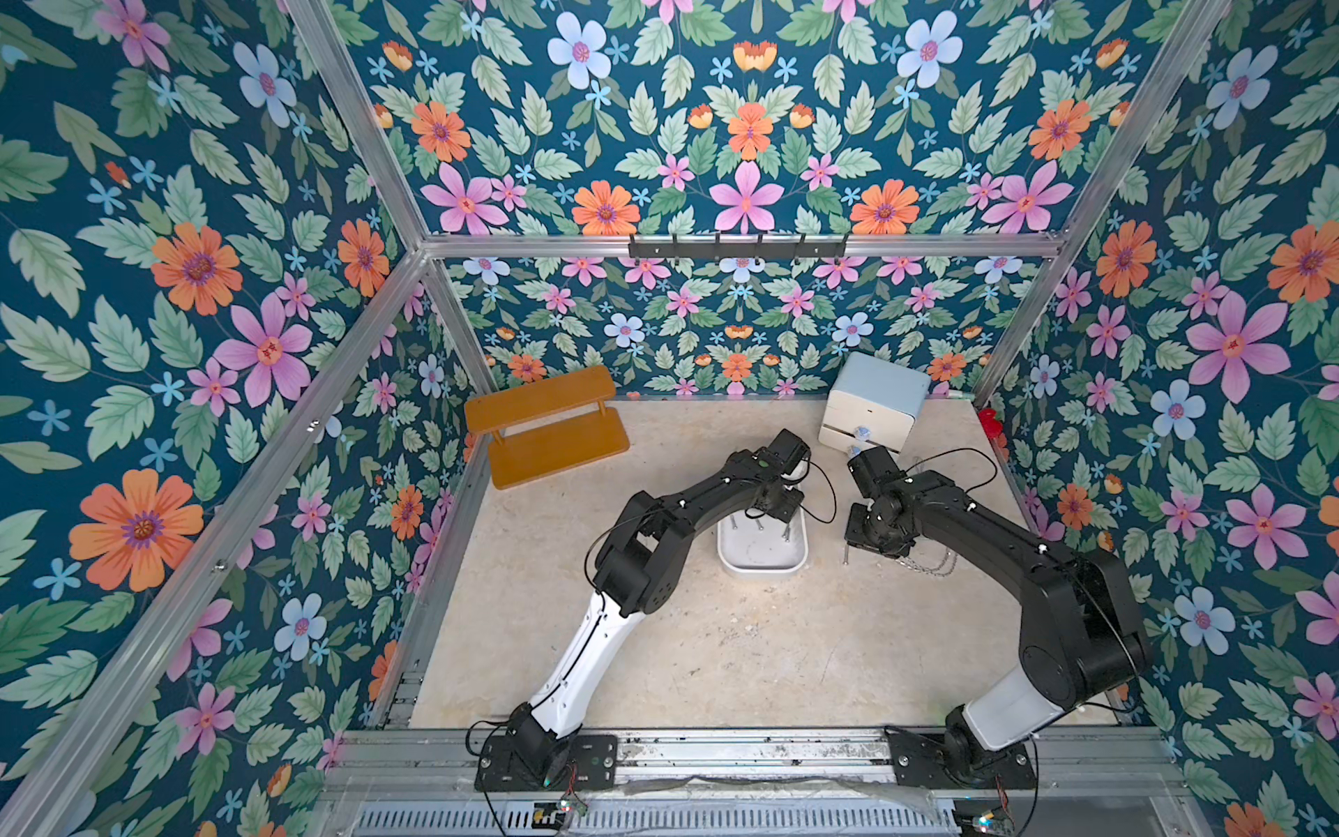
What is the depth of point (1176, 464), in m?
0.753
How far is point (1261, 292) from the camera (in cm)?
63.3
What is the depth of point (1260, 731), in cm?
63.8
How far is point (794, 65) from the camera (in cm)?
74.2
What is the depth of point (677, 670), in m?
0.837
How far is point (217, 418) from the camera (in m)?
0.591
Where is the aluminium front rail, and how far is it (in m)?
(1113, 781), 0.739 m
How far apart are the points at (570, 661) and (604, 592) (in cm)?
10.0
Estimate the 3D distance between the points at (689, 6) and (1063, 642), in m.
0.871
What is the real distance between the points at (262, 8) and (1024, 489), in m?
1.476
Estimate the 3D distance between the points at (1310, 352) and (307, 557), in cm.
128.7
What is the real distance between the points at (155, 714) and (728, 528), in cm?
77.8
